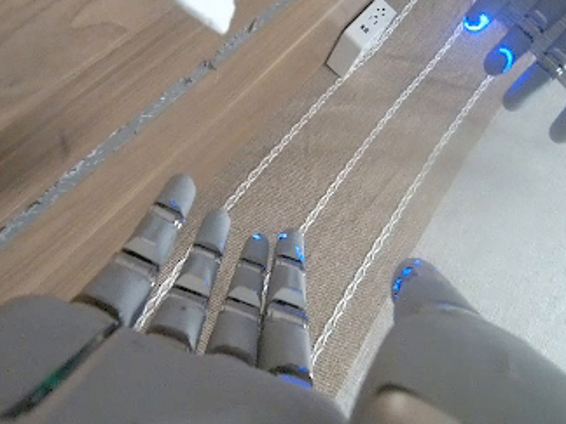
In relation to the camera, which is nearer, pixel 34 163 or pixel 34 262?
pixel 34 163

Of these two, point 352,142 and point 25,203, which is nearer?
point 25,203

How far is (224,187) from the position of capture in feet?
1.871

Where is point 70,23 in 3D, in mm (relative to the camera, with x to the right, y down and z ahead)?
(-96, -77, 181)

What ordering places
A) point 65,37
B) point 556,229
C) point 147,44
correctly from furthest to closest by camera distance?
point 556,229, point 147,44, point 65,37

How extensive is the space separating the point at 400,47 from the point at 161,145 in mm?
536

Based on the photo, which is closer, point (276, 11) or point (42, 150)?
point (42, 150)

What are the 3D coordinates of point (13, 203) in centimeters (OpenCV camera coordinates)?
(-14.7, -0.4, 20.8)

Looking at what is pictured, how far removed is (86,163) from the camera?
255mm

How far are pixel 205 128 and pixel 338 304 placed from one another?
0.284m

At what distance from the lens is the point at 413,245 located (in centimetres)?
60.4

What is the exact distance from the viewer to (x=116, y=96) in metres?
0.247

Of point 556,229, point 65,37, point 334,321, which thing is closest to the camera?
point 65,37

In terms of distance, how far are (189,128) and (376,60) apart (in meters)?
0.438

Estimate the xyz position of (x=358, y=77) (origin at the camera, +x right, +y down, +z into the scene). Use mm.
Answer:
(125, -204, 695)

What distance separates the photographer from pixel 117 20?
21.0 cm

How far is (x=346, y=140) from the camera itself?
649 millimetres

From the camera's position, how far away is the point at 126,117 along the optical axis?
0.888 ft

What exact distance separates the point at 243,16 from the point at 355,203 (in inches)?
12.73

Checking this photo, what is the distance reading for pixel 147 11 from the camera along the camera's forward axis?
23.0cm

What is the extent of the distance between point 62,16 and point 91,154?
9.6 centimetres

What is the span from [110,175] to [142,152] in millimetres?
40

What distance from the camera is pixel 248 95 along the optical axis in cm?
52.4
